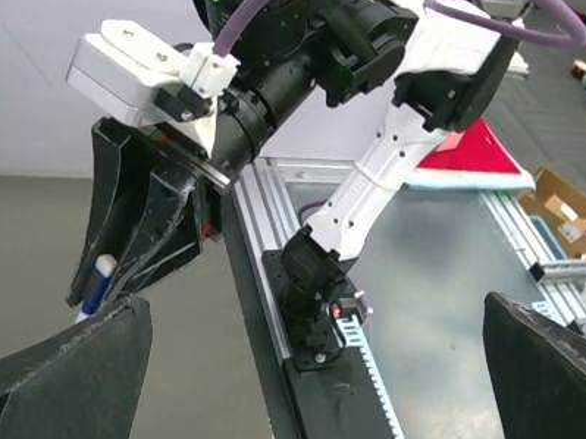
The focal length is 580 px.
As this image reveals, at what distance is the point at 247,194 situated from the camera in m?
0.946

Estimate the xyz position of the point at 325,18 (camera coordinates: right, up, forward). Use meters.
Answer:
(0.020, 0.124, 0.356)

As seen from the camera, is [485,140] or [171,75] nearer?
[171,75]

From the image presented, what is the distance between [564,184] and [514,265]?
5.200 feet

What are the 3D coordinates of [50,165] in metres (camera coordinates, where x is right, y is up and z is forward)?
(-0.364, 0.081, 0.871)

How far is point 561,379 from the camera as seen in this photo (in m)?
0.097

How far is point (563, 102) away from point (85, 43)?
381.3 cm

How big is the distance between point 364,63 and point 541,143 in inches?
119.22

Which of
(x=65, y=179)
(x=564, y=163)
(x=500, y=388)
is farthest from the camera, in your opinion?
(x=564, y=163)

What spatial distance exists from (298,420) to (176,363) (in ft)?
0.544

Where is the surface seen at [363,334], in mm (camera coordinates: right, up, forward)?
(101, -164, 815)

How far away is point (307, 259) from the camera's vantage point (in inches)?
27.83

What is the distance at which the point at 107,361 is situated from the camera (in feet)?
0.398

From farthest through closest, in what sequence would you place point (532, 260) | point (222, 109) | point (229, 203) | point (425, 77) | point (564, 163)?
point (564, 163), point (532, 260), point (229, 203), point (425, 77), point (222, 109)

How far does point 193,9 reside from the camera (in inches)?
30.64

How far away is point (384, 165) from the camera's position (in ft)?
2.164

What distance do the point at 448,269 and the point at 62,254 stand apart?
23.90 inches

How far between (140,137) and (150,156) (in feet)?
0.042

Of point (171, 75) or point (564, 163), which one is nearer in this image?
point (171, 75)

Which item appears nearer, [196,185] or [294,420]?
[196,185]

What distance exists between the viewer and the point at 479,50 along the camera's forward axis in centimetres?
53.7

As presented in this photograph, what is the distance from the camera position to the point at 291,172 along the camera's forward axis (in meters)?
1.018

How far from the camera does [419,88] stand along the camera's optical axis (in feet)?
1.974
